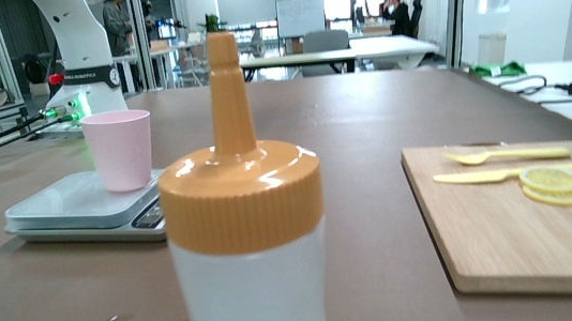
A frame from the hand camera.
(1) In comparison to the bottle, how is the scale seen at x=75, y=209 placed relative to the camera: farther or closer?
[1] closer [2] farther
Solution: [2] farther
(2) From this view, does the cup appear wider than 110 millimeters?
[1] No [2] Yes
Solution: [1] No
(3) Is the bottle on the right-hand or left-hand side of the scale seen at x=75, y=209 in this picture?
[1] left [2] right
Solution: [2] right
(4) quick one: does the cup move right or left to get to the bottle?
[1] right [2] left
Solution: [1] right
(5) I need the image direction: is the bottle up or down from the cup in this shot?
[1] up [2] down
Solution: [2] down
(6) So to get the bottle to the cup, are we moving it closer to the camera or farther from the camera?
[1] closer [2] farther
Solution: [2] farther
